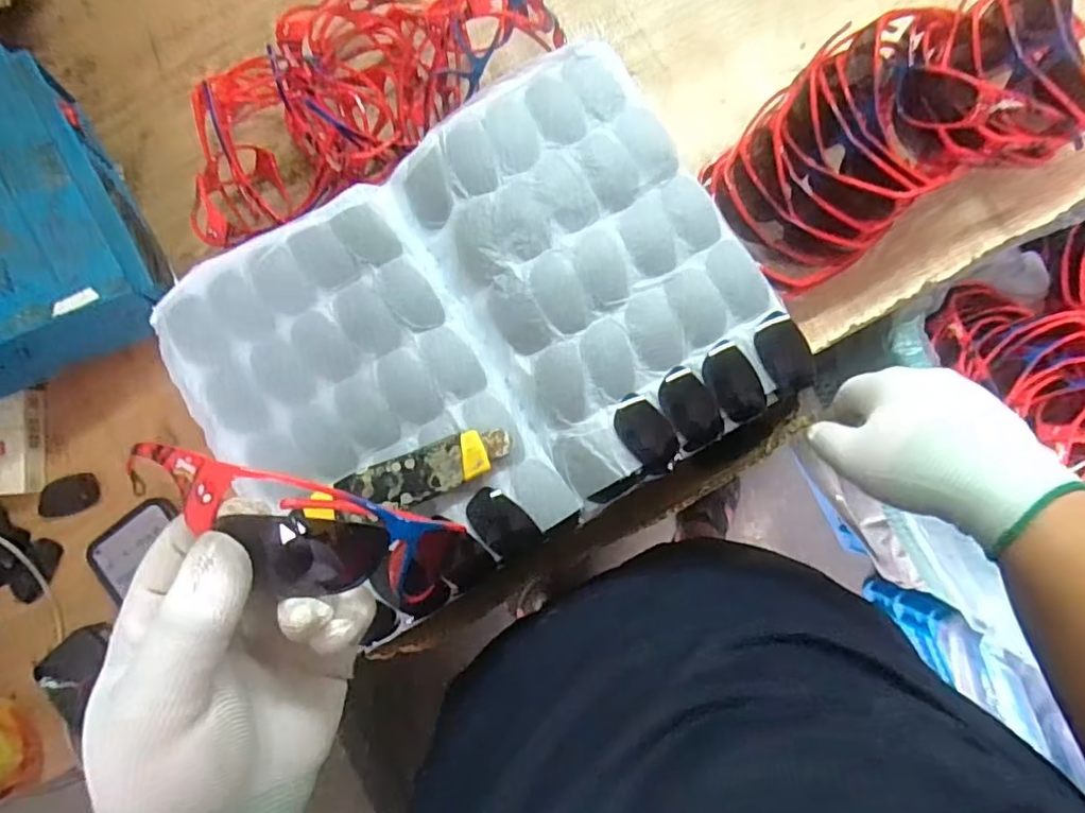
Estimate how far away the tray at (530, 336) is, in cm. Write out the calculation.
Edges: (215, 457), (685, 165)
True size ≈ 39.2 cm
Size in the image = sqrt((685 - 215)^2 + (457 - 165)^2) = 553 px
Focal length ≈ 630 px
Depth = focal length * true size / size in the image = 630 * 39.2 / 553 = 44.7 cm
